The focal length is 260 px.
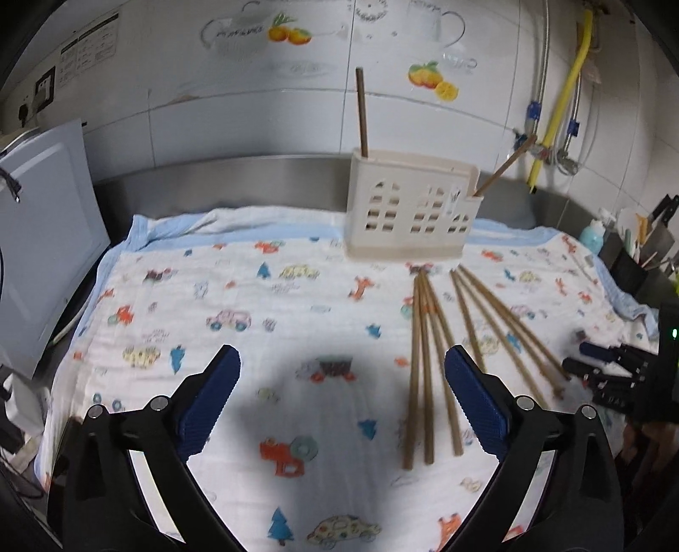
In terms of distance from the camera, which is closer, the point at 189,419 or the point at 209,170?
the point at 189,419

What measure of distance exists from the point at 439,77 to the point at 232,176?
0.39m

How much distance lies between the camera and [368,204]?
31.2 cm

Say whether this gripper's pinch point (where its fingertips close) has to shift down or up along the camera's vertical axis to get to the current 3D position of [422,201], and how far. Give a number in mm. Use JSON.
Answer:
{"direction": "up", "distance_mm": 128}

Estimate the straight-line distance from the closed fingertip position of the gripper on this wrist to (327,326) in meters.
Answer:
0.14

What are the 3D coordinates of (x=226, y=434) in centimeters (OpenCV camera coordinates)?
(-9.3, 12.9, 16.8)

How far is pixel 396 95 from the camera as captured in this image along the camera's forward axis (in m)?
0.35

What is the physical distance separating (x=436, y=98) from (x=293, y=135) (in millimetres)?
255

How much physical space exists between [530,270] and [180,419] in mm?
513

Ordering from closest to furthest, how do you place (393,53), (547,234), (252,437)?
(252,437) → (393,53) → (547,234)

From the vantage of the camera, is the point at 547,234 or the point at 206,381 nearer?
the point at 206,381

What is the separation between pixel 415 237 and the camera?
34.9 cm

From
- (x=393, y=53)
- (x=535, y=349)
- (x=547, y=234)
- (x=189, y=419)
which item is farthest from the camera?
(x=547, y=234)

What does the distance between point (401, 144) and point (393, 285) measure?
255 mm

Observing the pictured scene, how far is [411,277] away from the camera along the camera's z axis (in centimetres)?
34.4

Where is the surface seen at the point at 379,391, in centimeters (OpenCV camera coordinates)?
(3.3, 10.4, 21.6)

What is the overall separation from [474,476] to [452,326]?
0.562ft

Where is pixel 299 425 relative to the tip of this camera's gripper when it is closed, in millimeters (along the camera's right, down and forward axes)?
(-35, 87, 54)

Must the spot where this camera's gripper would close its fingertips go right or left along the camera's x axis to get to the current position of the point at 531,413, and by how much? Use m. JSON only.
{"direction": "right", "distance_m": 0.059}

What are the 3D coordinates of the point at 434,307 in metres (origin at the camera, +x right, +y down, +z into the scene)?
(0.112, 0.040, 0.303)

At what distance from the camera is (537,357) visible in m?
0.24

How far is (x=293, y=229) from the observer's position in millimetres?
402

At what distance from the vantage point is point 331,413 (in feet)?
0.64

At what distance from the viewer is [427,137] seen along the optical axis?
40.2 centimetres

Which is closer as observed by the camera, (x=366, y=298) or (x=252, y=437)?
(x=252, y=437)

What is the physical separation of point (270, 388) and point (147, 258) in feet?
0.95

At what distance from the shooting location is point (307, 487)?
14.4 cm
